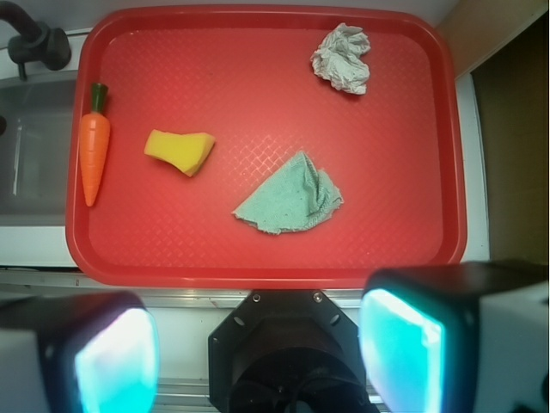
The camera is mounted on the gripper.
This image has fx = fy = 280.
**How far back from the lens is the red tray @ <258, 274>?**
281 millimeters

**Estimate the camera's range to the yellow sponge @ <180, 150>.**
266 millimeters

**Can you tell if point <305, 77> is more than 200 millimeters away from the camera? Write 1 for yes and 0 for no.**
1

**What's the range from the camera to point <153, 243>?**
287 millimeters

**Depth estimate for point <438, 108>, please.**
304 millimeters

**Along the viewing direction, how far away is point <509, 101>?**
264 millimeters

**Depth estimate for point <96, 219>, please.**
288 millimeters

